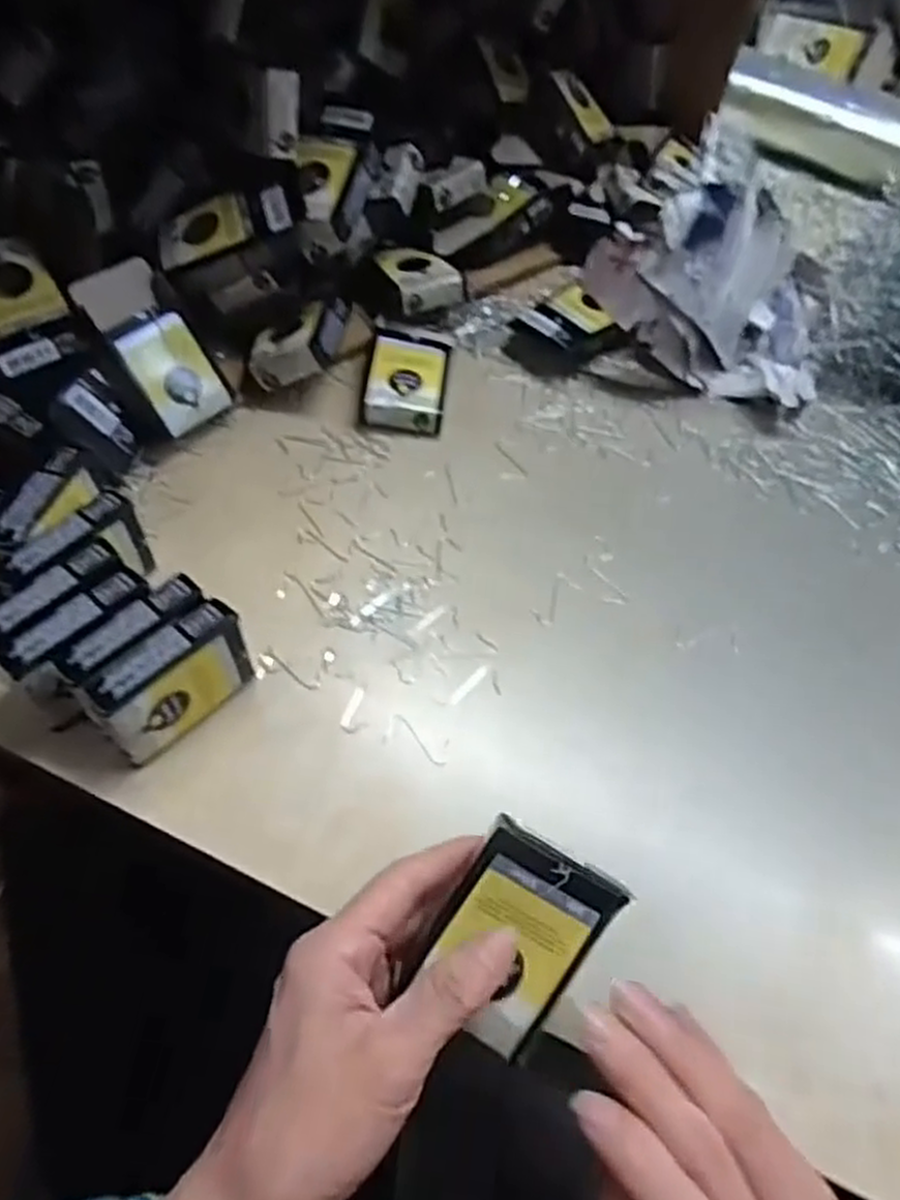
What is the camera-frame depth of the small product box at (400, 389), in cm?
54.1
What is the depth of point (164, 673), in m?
0.37
